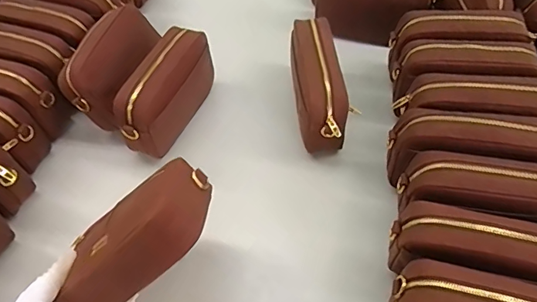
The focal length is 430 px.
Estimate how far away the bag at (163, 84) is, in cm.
65.9
